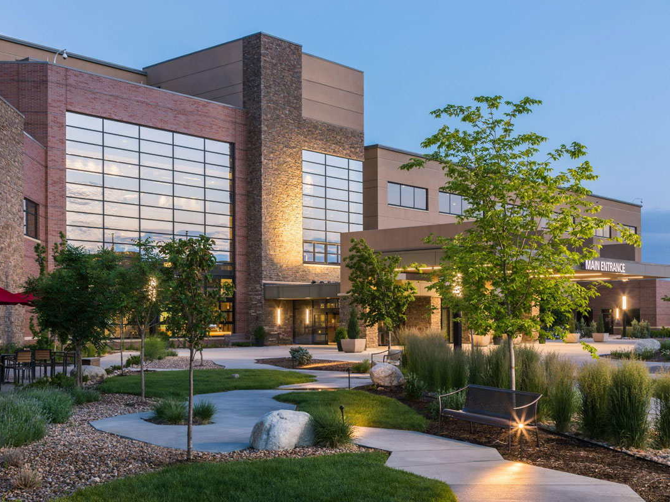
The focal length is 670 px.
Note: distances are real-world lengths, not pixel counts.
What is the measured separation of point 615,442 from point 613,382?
2.74ft

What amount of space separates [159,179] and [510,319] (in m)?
34.0

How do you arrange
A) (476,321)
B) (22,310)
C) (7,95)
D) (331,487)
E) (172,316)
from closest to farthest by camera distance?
(331,487), (172,316), (476,321), (22,310), (7,95)

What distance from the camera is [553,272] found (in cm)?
1286

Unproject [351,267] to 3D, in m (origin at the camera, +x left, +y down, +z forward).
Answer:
(-0.60, 0.57, 23.90)

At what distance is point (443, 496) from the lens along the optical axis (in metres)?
6.80

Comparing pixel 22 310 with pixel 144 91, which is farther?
pixel 144 91

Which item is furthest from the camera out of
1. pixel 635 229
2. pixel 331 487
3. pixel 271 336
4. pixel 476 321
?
pixel 635 229

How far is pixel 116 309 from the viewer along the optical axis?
15.2m

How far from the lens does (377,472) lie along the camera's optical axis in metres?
7.68

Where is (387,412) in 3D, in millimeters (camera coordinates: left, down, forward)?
(-947, 2905, 12127)

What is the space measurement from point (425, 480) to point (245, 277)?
3802cm

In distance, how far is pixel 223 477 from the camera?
741 centimetres

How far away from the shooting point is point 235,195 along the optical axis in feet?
147

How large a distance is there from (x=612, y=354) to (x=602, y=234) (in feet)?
158

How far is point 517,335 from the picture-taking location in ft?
38.0

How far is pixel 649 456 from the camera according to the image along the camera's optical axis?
29.4 ft

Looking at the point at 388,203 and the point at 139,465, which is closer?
the point at 139,465

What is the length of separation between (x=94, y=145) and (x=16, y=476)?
112 ft

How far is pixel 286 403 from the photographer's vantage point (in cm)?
1384

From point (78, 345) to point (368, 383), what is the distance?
23.9ft

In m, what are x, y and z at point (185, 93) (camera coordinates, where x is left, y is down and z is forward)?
(10.65, -11.20, 47.83)

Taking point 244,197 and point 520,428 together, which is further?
point 244,197
